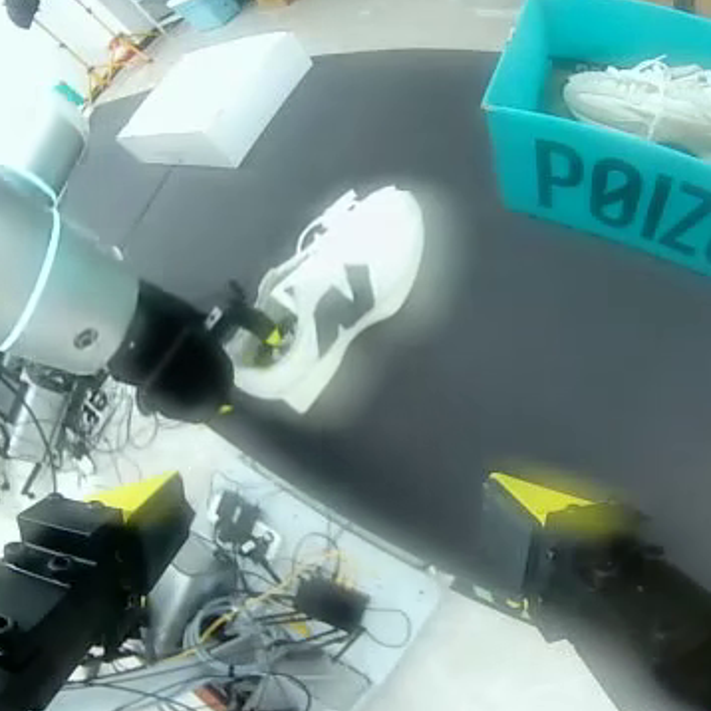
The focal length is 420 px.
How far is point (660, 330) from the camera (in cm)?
33.6
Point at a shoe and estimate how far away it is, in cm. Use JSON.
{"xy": [346, 279], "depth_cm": 41.8}
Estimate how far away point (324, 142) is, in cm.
62.2
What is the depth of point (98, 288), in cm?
22.6
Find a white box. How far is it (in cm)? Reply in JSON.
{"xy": [209, 110], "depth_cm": 63.3}
